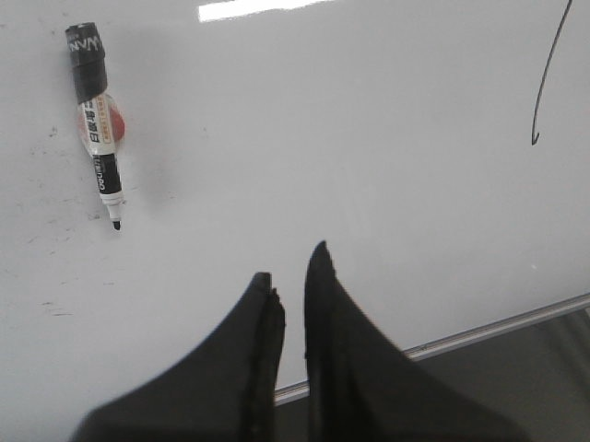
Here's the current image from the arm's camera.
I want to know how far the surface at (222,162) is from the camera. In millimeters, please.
around 350 mm
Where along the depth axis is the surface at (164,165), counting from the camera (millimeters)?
around 340 mm
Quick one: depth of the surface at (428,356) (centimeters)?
around 46.5 cm
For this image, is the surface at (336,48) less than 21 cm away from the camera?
nope
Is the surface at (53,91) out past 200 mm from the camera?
yep
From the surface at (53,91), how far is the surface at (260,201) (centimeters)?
around 16.5 cm
